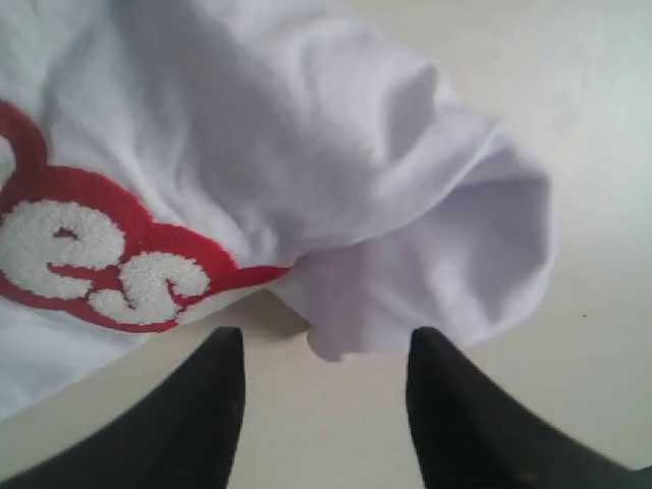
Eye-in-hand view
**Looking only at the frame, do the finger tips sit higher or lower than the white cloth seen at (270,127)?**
lower

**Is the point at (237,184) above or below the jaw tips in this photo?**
above

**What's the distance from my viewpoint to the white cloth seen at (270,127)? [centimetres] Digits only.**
16.6

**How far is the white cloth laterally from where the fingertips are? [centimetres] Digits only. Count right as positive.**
-1.8

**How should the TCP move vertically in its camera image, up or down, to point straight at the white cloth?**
up

